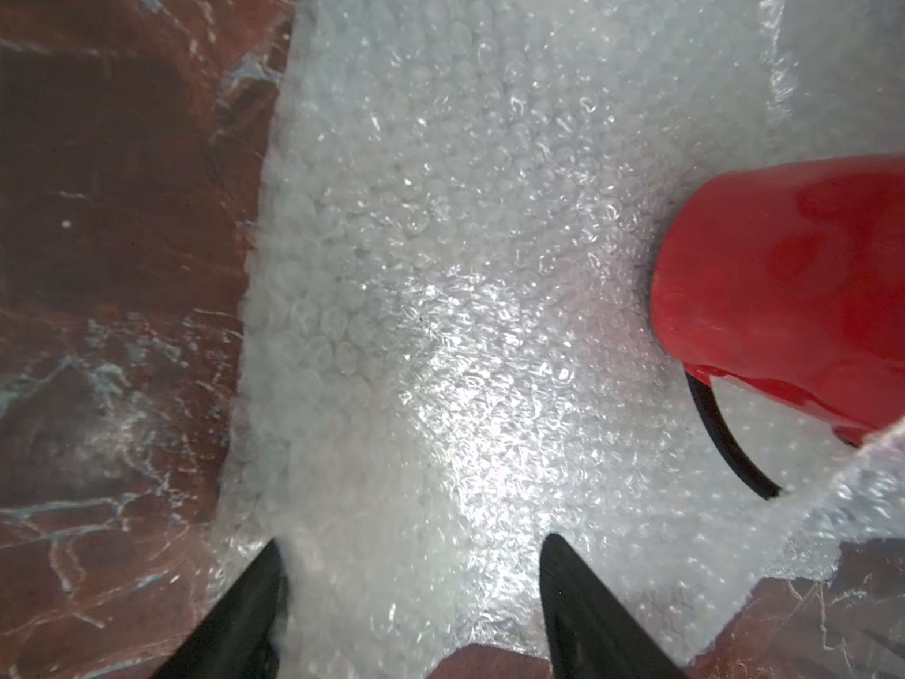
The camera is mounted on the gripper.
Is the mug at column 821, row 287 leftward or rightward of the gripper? right
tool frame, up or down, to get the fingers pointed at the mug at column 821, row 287 up
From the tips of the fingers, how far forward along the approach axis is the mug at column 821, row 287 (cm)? 4.4 centimeters
